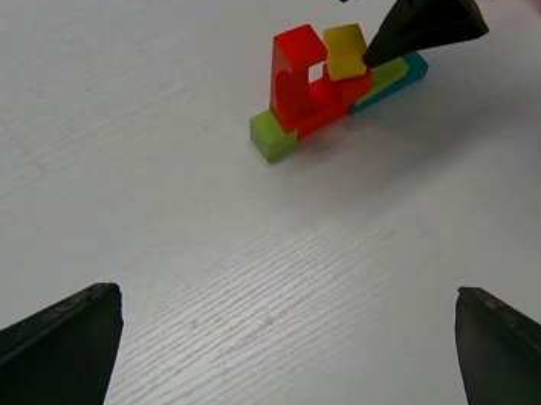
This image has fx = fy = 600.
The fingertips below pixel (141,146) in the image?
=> yes
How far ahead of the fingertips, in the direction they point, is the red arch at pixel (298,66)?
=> 22.2 centimetres
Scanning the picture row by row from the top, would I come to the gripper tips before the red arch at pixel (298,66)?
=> no
